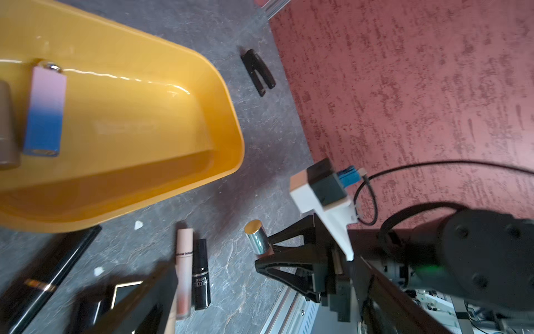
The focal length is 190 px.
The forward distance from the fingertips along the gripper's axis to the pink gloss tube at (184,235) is 4.4 inches.
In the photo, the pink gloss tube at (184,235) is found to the left of the gripper.
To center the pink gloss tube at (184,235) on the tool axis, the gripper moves 4.0 inches left and 3.6 inches down.
